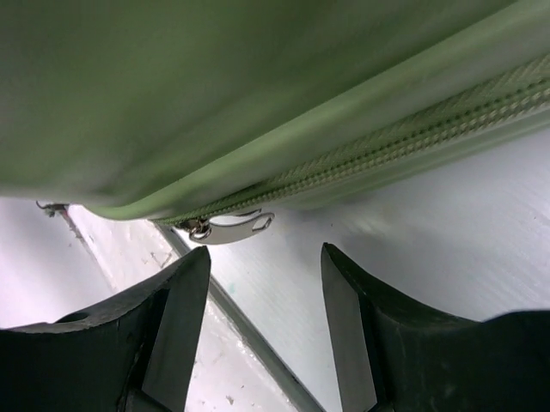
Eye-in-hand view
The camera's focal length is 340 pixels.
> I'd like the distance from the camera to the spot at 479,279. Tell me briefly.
Its depth is about 6.6 inches.
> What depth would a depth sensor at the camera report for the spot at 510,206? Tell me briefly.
It's 6.4 inches away.
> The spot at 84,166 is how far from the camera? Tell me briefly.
About 2.9 inches from the camera.
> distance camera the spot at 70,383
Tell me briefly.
About 2.2 inches from the camera.
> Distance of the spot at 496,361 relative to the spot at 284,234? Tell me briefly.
The distance is about 7.7 inches.
